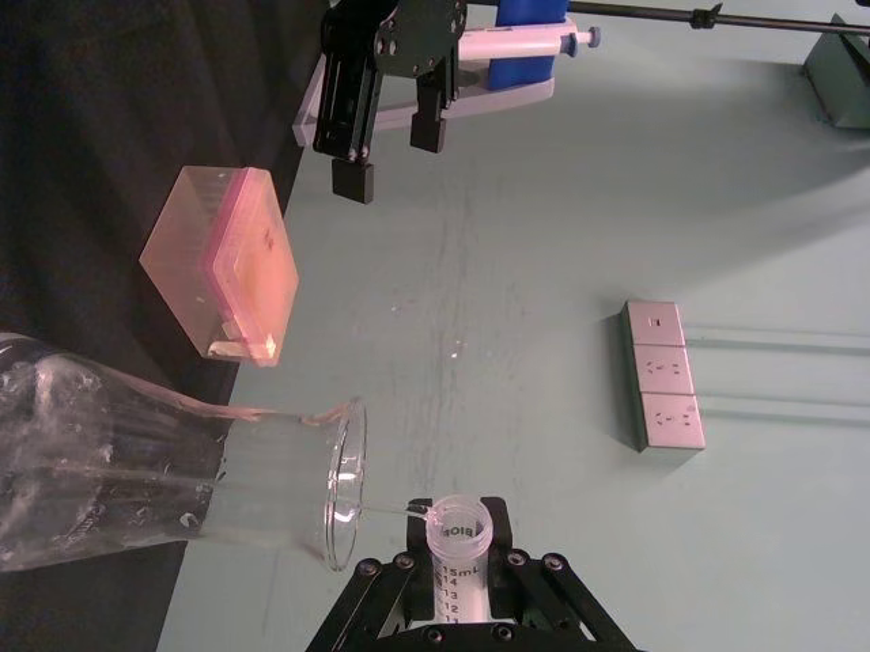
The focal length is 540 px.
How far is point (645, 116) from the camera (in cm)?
121.4
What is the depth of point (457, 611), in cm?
13.3
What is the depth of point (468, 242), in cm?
100.1
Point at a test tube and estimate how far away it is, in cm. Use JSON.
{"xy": [457, 519], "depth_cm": 14.4}
